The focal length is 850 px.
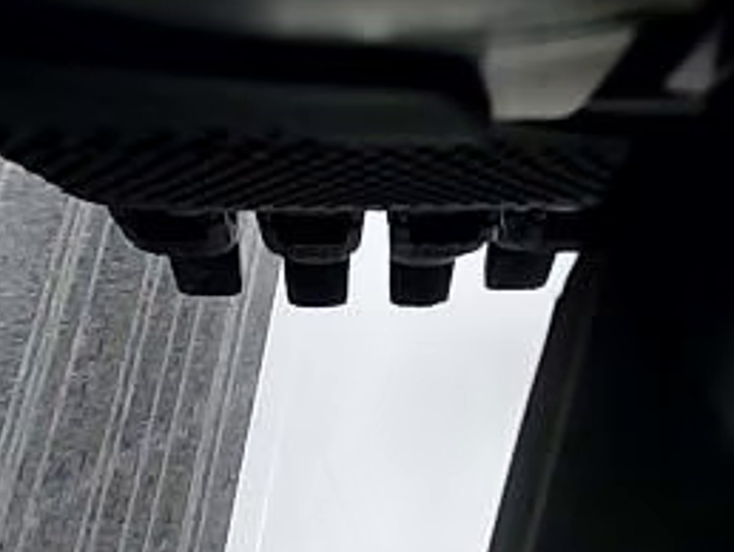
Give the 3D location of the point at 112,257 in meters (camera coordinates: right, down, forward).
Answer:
(-0.206, -0.013, 0.699)

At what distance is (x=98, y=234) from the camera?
2.307 ft

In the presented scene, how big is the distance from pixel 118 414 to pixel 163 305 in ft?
0.332

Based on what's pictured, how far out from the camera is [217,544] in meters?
0.630

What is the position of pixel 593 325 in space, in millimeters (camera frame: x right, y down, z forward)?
(14, 3, 55)

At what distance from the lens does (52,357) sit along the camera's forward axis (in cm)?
64.2

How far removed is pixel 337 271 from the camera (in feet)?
0.424

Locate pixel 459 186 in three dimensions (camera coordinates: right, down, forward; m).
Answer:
(0.007, -0.007, 0.069)

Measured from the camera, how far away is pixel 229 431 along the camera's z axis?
0.677 metres

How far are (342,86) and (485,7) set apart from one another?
0.010 metres

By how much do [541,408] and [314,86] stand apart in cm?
2.6

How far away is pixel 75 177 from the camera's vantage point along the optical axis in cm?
7.5

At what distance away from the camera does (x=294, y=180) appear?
7.3 cm

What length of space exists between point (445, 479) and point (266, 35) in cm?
28.9

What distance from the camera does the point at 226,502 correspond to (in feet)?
2.131

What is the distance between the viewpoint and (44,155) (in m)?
0.069

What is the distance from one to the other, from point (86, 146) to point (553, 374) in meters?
0.039

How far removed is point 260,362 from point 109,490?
16.8 centimetres
